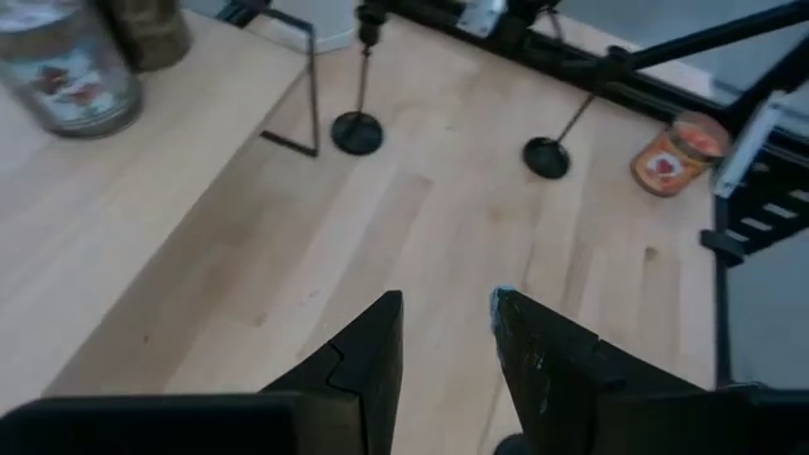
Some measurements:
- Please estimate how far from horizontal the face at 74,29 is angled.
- 88°
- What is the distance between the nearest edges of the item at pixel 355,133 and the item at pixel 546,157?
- 19.3 centimetres
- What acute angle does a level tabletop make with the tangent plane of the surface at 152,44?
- 90°
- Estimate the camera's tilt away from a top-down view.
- 31°
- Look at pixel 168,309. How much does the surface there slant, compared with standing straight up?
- 90°
